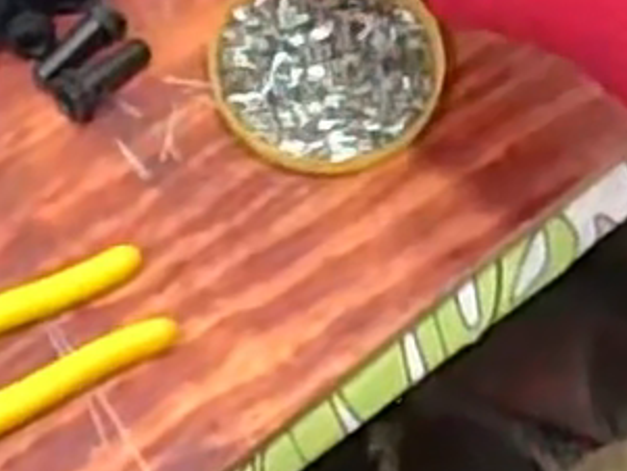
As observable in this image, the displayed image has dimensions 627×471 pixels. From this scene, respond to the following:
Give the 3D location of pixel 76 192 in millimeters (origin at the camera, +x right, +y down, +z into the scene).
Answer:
(-84, -15, 484)

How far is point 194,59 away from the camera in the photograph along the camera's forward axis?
506 mm

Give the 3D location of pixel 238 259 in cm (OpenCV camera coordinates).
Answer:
(-2.6, 0.8, 47.8)

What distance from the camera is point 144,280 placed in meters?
0.470

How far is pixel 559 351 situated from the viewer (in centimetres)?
119.5

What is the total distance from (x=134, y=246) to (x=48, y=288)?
0.032 m

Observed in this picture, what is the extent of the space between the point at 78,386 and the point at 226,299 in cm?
5.8

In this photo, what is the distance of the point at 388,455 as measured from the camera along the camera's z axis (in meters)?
1.194

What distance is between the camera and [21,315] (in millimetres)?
463

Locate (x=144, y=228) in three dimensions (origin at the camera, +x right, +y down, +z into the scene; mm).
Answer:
(-59, -3, 479)

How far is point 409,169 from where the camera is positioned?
0.492 meters

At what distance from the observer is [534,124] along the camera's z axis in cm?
50.1

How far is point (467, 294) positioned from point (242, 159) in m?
0.094

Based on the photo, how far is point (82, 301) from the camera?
1.530ft

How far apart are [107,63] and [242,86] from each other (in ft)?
0.165

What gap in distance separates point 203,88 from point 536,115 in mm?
121

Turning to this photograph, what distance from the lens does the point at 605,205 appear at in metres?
0.520

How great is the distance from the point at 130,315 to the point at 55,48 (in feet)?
0.352
